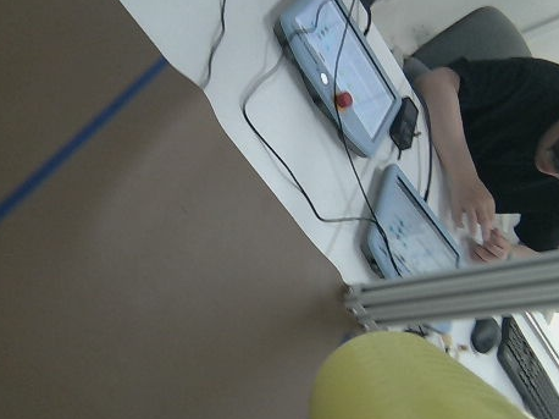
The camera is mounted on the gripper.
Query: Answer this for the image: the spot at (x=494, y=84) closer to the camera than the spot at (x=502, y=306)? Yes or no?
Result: no
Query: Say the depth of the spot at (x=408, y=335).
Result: around 0.230m
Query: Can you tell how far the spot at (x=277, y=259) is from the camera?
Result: around 0.639m
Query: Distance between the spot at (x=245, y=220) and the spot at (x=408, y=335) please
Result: around 0.399m
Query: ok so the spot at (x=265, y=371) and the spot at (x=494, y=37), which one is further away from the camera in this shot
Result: the spot at (x=494, y=37)
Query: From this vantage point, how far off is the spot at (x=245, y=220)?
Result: around 0.617m
